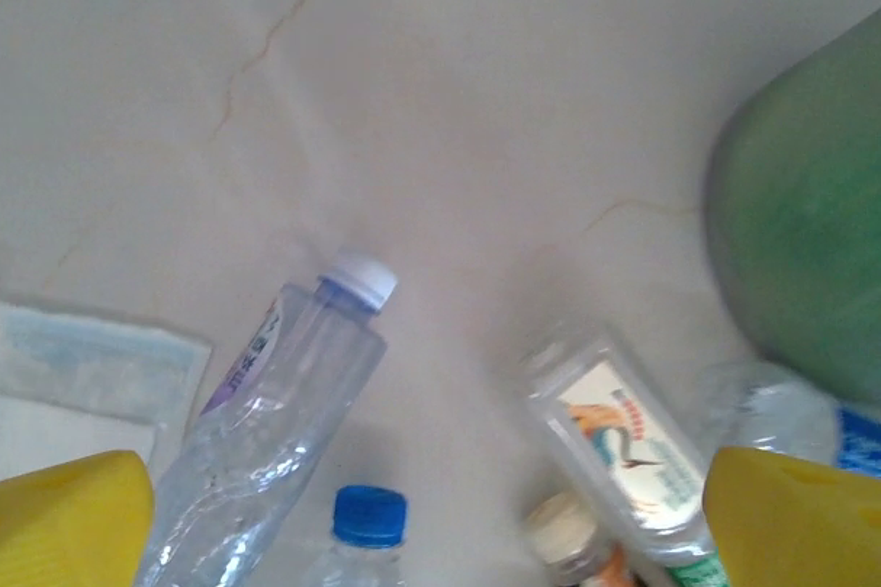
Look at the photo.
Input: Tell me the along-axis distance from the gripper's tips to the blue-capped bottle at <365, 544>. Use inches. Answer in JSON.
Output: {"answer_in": 3.7}
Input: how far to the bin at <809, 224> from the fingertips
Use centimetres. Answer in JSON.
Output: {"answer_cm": 24.4}
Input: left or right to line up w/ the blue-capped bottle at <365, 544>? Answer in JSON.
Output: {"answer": "left"}
